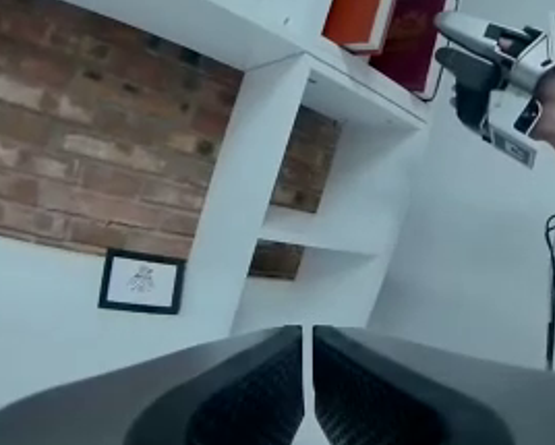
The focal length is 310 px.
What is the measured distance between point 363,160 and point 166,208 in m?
0.438

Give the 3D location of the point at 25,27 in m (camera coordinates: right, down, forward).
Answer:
(-0.478, -0.340, 0.429)

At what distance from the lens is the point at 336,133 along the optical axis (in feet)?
2.614

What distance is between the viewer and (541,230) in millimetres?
605

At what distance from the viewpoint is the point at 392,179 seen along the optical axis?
57.2 cm

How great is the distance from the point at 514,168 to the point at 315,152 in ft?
1.721

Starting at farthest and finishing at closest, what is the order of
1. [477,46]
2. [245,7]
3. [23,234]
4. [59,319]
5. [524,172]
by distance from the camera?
[524,172]
[23,234]
[59,319]
[245,7]
[477,46]

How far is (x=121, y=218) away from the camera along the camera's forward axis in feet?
2.063

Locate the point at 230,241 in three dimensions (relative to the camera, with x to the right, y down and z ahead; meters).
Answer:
(-0.070, 0.029, 0.475)

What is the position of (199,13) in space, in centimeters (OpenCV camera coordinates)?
(-10.6, -26.9, 34.8)

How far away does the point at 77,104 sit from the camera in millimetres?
522

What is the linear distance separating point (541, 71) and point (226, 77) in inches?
22.88

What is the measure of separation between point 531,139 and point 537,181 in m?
0.543

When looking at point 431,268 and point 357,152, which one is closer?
point 357,152

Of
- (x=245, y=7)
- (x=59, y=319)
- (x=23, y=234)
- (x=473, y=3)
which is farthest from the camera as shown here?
(x=473, y=3)

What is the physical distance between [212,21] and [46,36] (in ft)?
1.200

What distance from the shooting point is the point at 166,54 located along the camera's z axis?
0.562 m

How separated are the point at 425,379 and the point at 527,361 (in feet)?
2.707

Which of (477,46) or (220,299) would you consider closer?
(477,46)

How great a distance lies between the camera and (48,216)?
1.843 feet

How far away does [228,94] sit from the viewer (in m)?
0.645

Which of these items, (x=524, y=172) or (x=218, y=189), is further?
(x=524, y=172)

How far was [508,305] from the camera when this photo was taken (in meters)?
0.656
